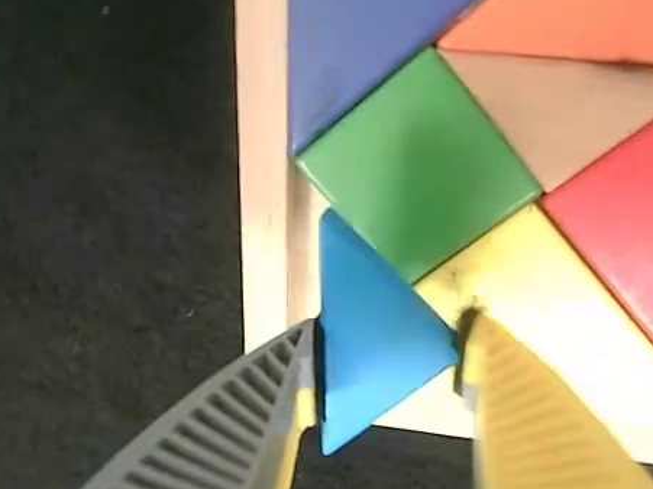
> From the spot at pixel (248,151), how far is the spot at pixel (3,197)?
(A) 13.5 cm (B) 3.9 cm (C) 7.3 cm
(C)
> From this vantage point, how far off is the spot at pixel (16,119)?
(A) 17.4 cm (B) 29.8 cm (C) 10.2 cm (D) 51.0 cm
(A)
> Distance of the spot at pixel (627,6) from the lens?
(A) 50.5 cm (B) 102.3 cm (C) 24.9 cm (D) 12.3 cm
(D)
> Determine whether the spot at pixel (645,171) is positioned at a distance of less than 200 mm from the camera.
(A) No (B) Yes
(B)
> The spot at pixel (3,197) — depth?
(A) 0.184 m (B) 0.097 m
(A)
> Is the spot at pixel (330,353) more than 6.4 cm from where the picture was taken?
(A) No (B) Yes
(B)
